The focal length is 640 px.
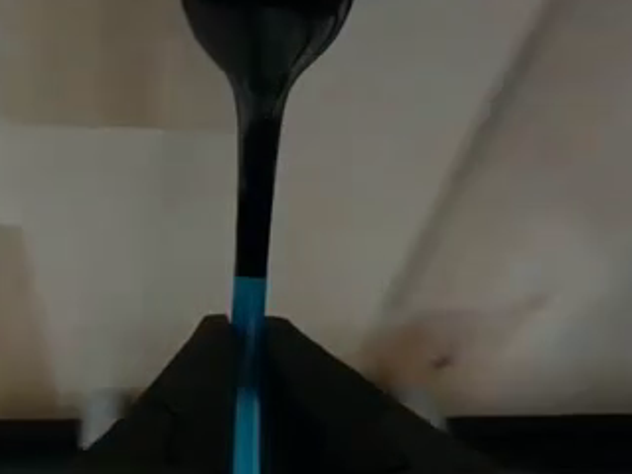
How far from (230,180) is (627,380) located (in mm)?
173

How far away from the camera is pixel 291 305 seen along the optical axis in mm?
173

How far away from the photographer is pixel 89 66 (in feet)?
0.348

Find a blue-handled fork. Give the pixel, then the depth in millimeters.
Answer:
[257,117], 92 millimeters

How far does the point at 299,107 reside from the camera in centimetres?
12.2

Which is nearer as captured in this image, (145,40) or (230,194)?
(145,40)

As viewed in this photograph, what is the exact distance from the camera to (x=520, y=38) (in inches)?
4.73

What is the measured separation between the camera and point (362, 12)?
10.9 centimetres

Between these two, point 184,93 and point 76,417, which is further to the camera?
point 76,417

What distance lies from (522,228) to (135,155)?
0.094 meters

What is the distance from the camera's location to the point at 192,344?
0.091 metres

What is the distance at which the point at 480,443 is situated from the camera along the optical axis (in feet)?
0.798

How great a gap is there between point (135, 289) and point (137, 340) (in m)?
0.024

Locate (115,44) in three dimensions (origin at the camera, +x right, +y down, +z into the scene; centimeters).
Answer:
(-3.4, -3.3, 10.4)

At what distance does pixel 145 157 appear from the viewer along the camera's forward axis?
12.4 cm

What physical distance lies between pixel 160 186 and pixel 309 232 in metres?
0.037

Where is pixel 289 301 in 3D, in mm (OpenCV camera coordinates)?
(-8, 17, 171)

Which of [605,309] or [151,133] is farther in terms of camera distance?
[605,309]
